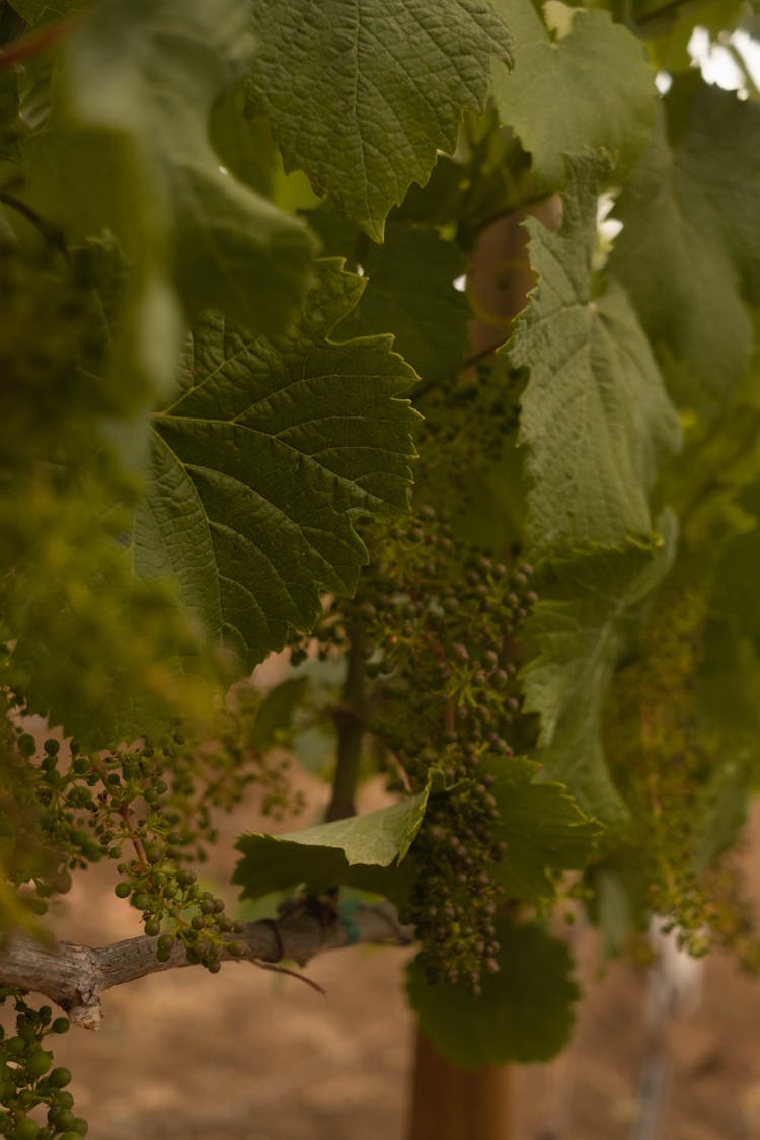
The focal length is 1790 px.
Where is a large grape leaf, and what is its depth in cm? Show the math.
Location: (587, 394)
Opposite edges: (570, 165), (597, 545)
Size in pixels = √((597 - 570)² + (545 - 165)²) = 381 px
Real size ≈ 12.6 cm
Depth = focal length × real size / size in pixels = 1790 × 12.6 / 381 = 59.2 cm
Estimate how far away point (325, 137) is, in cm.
51.2
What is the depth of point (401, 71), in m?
0.519
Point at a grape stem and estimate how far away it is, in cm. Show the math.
Location: (350, 729)
Opposite edges: (340, 818), (359, 626)
Size in pixels = √((359 - 340)² + (818 - 626)²) = 193 px
Real size ≈ 7.1 cm
Depth = focal length × real size / size in pixels = 1790 × 7.1 / 193 = 65.8 cm
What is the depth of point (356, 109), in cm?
51.4
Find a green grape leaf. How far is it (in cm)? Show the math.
Location: (276, 470)
Opposite edges: (211, 634), (351, 275)
Size in pixels = √((351 - 211)² + (634 - 275)²) = 385 px
Real size ≈ 10.9 cm
Depth = focal length × real size / size in pixels = 1790 × 10.9 / 385 = 50.7 cm
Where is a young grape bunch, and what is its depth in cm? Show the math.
Location: (442, 718)
Opposite edges: (425, 507), (476, 992)
Size in pixels = √((476 - 425)² + (992 - 507)²) = 488 px
Real size ≈ 15.4 cm
Depth = focal length × real size / size in pixels = 1790 × 15.4 / 488 = 56.5 cm
